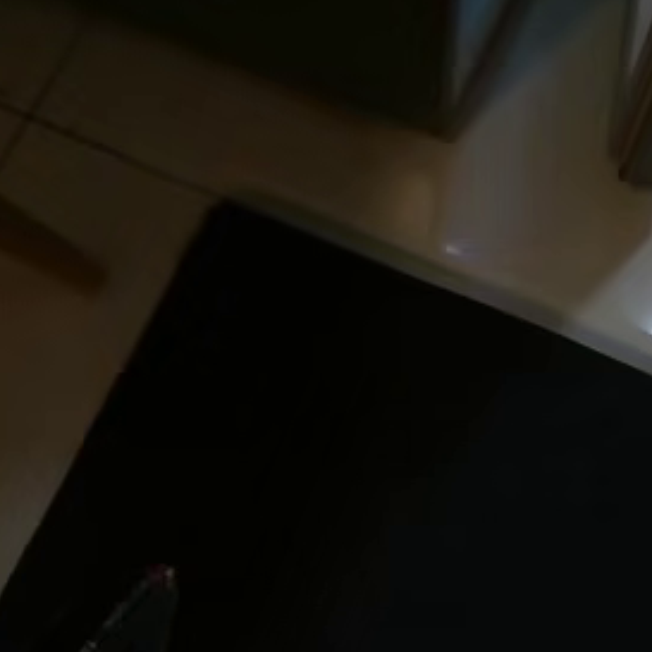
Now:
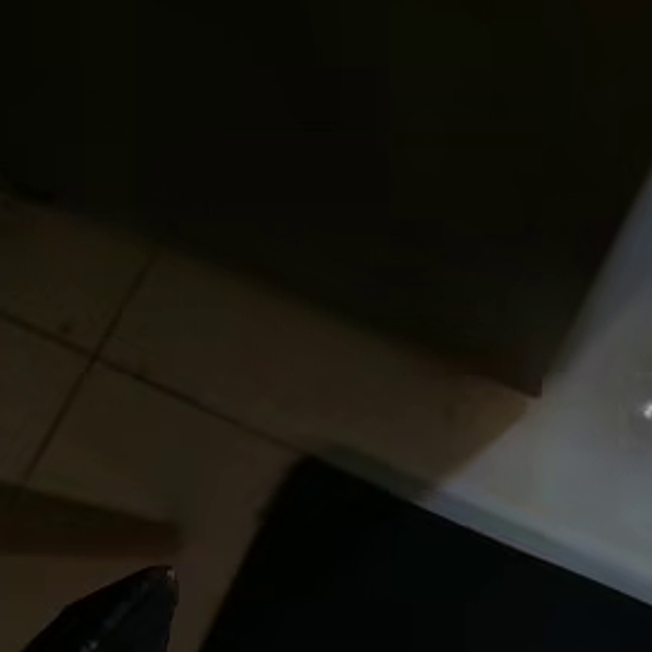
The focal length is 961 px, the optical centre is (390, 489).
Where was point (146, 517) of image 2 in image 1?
[72, 258]
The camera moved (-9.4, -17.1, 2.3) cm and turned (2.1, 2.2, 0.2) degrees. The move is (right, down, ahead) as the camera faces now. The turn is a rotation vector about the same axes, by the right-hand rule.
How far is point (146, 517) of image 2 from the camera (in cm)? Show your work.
Same point in image 1: (72, 258)
Lens distortion: small
With the camera's turn undone = (72, 258) rotated by (-2.1, -2.2, -0.2) degrees = (33, 293)
Shift in y = 293 − 517 = -224 px
Pixels from centre = 293 − 489 = -196 px
Depth = (focal length × move down − pixels from centre × move ahead) ÷ shift = (961 × (-17.1) − (-196) × 2.3) ÷ (-224) = (-16433.1 − (-450.8)) ÷ (-224) = -15982.3 ÷ (-224) = 71.3 cm
